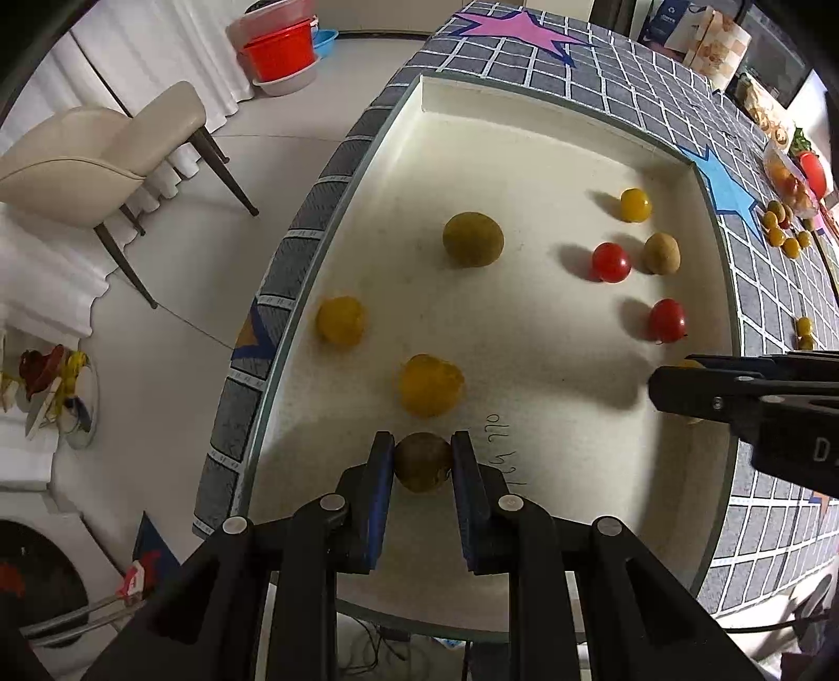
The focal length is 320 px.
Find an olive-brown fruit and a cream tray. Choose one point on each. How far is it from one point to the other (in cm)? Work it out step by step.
Olive-brown fruit: pixel (422, 461), depth ≈ 10.8 cm
Cream tray: pixel (525, 131), depth ≈ 17.9 cm
Offset across the image ≈ 20.8 cm
Depth offset = 17.9 − 10.8 = 7.1 cm
Total distance = √(offset across the image² + depth offset²) = √(20.8² + 7.1²) = 22.0 cm
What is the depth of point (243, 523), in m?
0.065
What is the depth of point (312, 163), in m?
0.864
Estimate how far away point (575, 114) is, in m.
0.154
